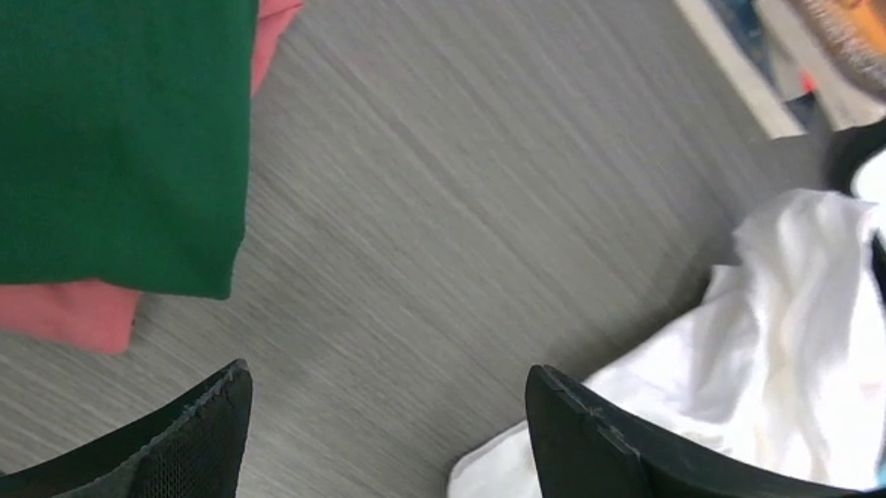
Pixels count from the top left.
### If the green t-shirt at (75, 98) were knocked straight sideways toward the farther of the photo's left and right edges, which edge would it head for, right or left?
right

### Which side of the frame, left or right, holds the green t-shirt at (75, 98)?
left

